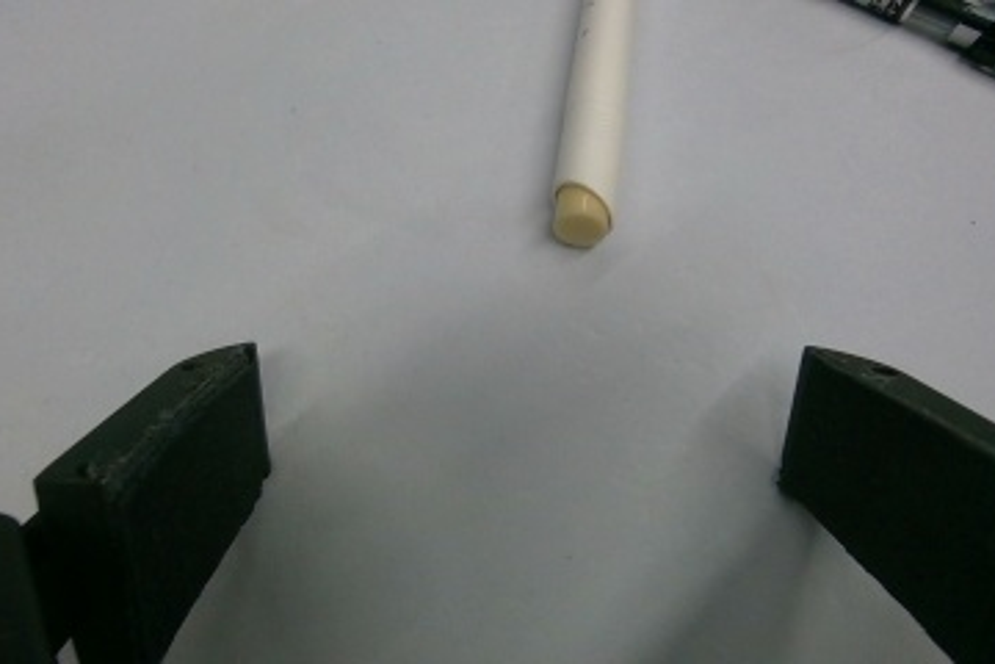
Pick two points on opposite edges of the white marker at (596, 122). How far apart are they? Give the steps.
Physical size ≈ 1.2 cm
Opposite edges: (564, 119), (622, 126)
Size in the image = √((622 − 564)² + (126 − 119)²) = 58 px
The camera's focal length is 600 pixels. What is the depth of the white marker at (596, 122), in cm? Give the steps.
Depth = focal length × physical size / size in the image = 600 × 1.2 / 58 = 12.4 cm
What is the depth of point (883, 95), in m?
0.14
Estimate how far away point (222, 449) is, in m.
0.07
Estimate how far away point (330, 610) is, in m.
0.09
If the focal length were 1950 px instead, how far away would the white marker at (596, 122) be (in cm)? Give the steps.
Depth = focal length × physical size / size in the image = 1950 × 1.2 / 58 = 40.3 cm
